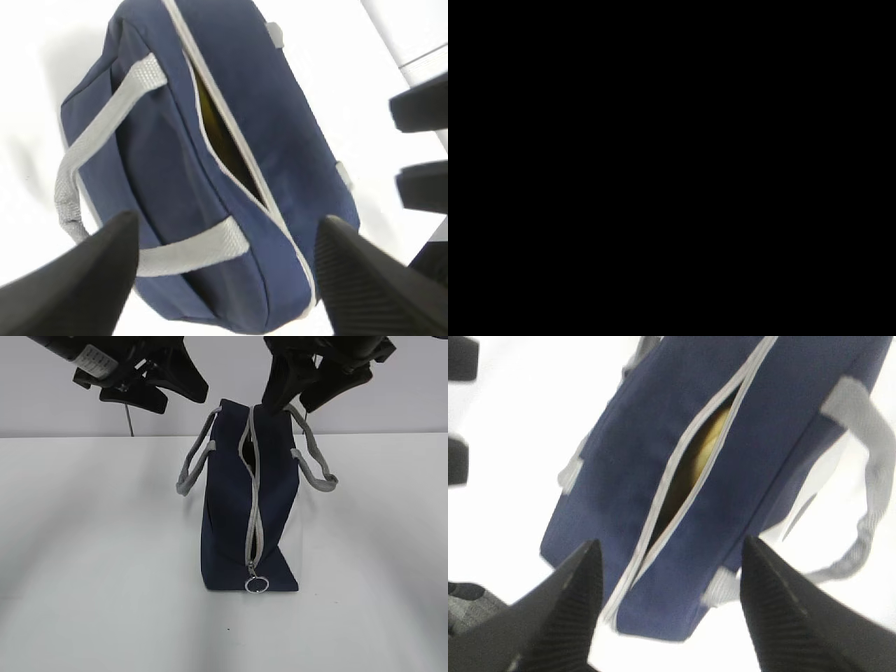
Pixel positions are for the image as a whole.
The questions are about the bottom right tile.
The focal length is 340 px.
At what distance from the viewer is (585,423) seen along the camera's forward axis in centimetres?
43.1

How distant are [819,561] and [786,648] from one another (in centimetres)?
30.6

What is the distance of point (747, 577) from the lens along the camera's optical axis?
0.110m

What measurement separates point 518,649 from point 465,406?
1.674 feet

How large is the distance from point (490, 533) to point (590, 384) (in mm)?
235

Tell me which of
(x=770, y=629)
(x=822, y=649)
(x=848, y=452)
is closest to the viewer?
(x=822, y=649)

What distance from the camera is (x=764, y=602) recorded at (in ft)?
0.314

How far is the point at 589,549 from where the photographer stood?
0.108 metres

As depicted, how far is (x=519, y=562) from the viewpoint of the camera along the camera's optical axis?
0.443 m

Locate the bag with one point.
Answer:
(636, 476)

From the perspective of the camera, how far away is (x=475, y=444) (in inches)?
18.48

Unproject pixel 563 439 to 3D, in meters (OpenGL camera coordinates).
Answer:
(-0.139, 0.066, -0.437)

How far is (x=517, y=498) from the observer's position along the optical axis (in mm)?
449

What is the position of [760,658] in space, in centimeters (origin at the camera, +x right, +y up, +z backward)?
(2.5, -4.9, -10.1)

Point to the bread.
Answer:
(709, 441)

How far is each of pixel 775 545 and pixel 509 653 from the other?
0.337 metres

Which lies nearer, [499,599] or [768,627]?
[768,627]

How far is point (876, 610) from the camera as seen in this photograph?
1.119ft

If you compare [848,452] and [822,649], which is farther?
[848,452]
